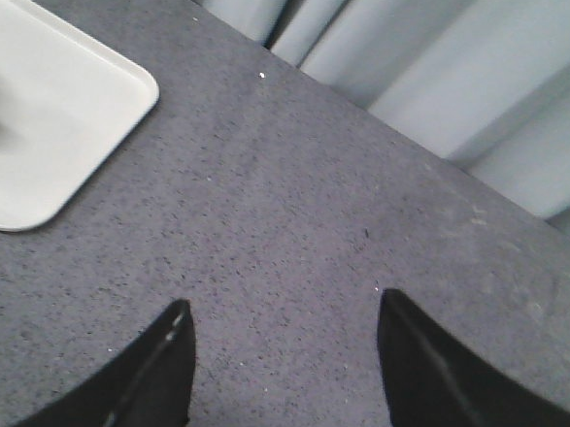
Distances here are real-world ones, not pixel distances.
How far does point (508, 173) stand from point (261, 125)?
13.95 inches

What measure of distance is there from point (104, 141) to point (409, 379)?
0.40m

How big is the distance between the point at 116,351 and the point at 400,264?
300 millimetres

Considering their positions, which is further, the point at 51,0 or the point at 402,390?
the point at 51,0

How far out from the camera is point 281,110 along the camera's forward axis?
0.56m

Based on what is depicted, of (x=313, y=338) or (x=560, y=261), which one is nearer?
(x=313, y=338)

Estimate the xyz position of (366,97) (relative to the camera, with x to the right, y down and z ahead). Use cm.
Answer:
(11.1, -15.8, 64.8)

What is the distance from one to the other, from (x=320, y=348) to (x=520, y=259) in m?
0.33

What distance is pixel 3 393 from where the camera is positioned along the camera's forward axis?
30.9 cm

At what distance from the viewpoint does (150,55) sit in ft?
1.69

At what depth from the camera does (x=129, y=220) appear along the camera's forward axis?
406 mm

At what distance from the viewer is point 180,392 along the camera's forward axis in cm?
9.7

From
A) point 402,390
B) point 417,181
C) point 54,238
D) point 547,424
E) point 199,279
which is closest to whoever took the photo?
point 547,424

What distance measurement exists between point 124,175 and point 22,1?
212 mm

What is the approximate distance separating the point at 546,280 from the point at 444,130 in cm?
22.6

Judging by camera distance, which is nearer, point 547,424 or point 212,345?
point 547,424

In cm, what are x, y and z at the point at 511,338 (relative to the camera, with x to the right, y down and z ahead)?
(24.5, 13.5, 52.8)

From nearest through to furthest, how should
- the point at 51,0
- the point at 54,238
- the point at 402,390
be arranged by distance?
the point at 402,390 < the point at 54,238 < the point at 51,0

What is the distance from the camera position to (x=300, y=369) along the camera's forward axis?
405 mm

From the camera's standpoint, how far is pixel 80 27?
0.49 meters

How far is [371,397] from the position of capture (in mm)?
420

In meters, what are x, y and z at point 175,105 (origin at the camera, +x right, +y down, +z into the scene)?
(-0.114, -0.113, 0.494)

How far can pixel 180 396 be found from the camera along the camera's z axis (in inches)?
3.82
